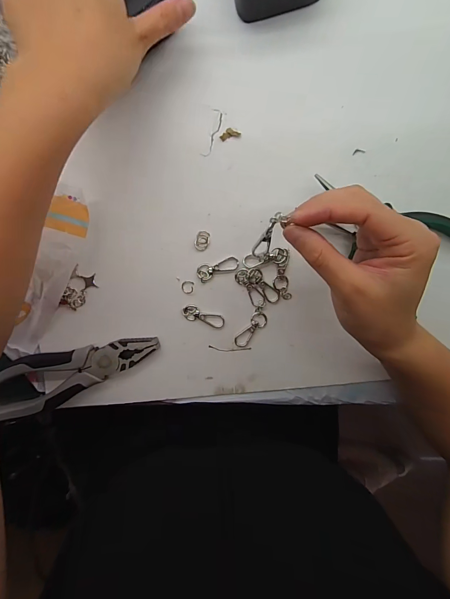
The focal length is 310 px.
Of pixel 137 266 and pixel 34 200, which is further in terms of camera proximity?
pixel 137 266

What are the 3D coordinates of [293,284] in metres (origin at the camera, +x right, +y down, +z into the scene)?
(0.066, -0.015, 0.303)

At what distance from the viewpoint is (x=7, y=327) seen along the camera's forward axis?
0.741 feet

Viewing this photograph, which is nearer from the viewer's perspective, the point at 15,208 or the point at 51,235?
the point at 15,208

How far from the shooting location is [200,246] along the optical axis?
0.298m

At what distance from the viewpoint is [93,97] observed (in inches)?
7.83

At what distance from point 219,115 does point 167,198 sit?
87mm

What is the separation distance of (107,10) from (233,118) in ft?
0.390

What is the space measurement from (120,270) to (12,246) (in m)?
0.102

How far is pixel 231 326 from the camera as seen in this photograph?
30.9 centimetres

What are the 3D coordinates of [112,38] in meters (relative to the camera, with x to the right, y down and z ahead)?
(-0.072, -0.168, 0.203)

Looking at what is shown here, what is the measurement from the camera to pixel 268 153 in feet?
0.942

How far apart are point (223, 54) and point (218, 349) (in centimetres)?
26.8

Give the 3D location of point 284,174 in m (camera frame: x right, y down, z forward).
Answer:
(0.054, -0.115, 0.287)

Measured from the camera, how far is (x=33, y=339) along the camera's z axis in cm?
30.8

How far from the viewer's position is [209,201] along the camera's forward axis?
294 mm

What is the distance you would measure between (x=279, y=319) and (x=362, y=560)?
388 mm

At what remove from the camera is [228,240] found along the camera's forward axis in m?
0.297

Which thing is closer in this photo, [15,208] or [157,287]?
[15,208]

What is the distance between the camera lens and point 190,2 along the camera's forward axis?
23.7cm

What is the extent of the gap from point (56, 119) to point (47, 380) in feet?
0.788
